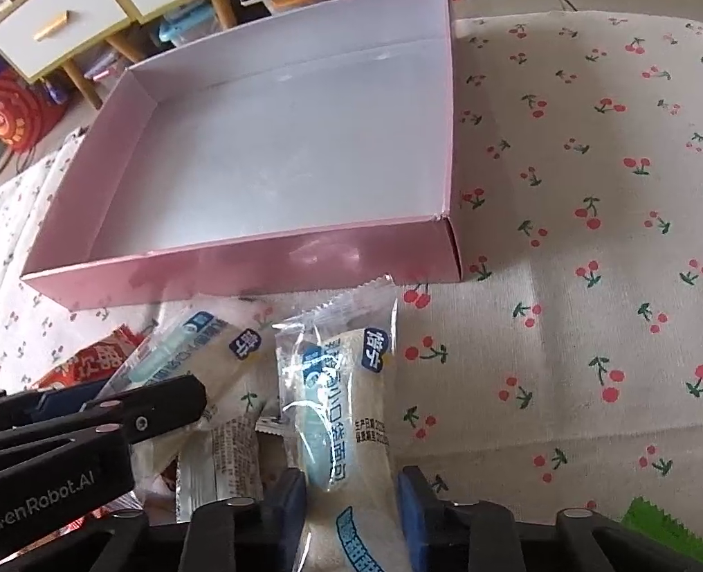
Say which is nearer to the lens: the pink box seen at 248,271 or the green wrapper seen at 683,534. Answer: The green wrapper
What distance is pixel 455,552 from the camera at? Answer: Approx. 8.2 cm
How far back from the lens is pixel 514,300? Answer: Approx. 21.0 cm
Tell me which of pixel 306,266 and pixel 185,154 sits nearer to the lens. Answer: Pixel 306,266
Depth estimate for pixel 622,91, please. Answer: Approx. 25.1 cm
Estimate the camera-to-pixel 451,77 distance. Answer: Approx. 22.9 cm
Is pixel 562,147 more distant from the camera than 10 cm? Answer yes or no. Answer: Yes
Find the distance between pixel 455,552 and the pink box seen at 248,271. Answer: Approx. 17.5 cm
